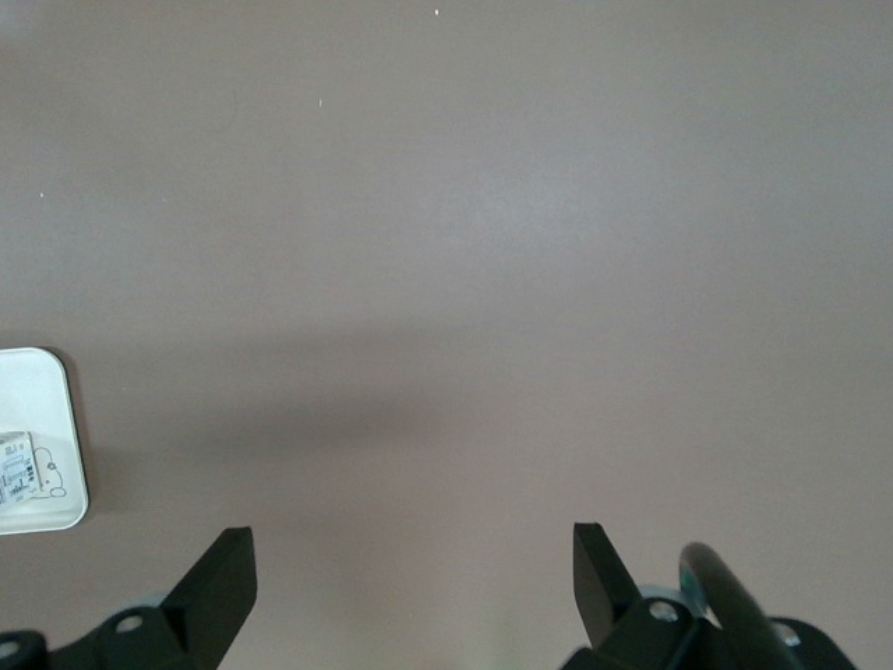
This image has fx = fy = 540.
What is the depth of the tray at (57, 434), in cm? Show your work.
True size ≈ 21.9 cm
Edges: (43, 349), (43, 529)
Size in the image = 529 − 349 = 180 px
Depth = focal length × true size / size in the image = 540 × 21.9 / 180 = 65.7 cm
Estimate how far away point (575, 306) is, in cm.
61.6
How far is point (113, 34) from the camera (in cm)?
56.8
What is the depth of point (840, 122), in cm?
58.8
